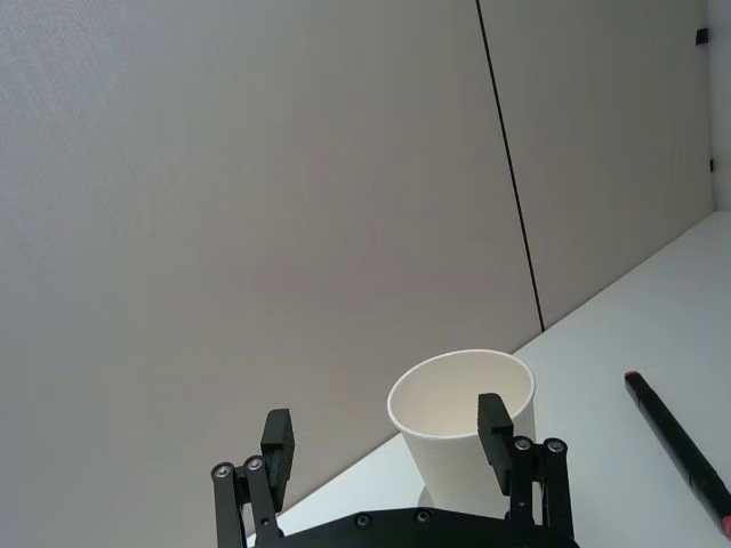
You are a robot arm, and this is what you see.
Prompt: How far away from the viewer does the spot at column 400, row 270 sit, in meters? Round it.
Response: 0.41 meters

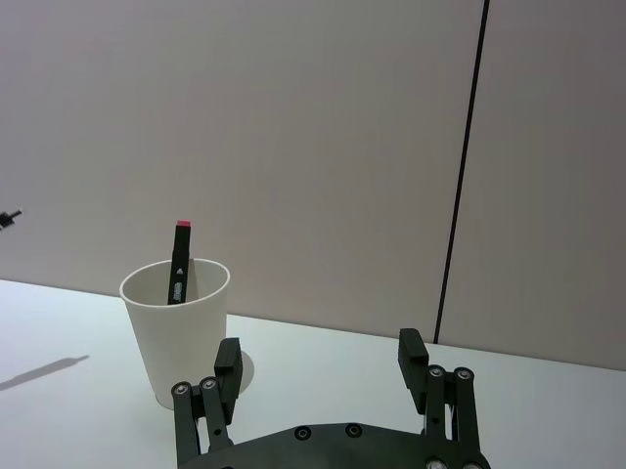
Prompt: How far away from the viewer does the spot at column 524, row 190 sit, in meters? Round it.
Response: 0.36 meters

